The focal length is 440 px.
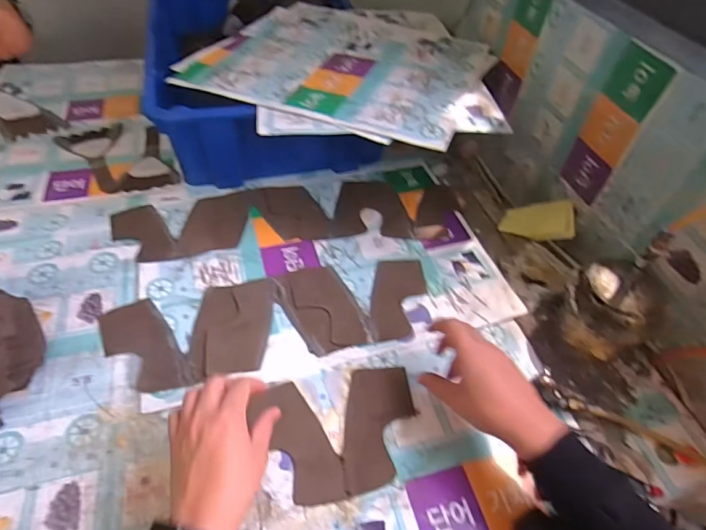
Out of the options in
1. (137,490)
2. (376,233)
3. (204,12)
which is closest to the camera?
(137,490)

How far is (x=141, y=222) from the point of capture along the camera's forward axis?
2.362ft

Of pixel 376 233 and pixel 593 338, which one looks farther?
pixel 376 233

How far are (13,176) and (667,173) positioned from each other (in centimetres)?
100.7

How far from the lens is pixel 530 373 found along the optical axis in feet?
1.853

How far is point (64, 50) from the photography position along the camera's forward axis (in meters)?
1.361

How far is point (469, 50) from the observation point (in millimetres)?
816

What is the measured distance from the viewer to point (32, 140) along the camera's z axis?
0.826m

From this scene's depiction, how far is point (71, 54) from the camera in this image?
139.6cm

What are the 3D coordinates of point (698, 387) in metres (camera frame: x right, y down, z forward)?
(0.409, 0.145, 0.522)

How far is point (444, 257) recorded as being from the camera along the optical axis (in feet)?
2.266

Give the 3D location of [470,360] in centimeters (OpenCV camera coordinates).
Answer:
(12.2, 9.9, 45.9)

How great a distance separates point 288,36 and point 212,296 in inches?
21.12

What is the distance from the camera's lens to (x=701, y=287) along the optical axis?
504mm

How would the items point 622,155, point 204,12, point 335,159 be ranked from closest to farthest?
point 622,155 → point 335,159 → point 204,12

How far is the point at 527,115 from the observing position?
758mm

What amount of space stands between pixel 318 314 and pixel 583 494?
366mm

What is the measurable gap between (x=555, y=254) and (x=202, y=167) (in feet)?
1.957

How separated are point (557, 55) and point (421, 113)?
23.1 cm

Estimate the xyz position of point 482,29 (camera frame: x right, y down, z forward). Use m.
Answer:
(0.251, -0.458, 0.858)

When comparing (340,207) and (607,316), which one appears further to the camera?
(340,207)

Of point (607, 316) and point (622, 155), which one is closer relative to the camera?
point (607, 316)

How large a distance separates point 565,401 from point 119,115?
970 millimetres
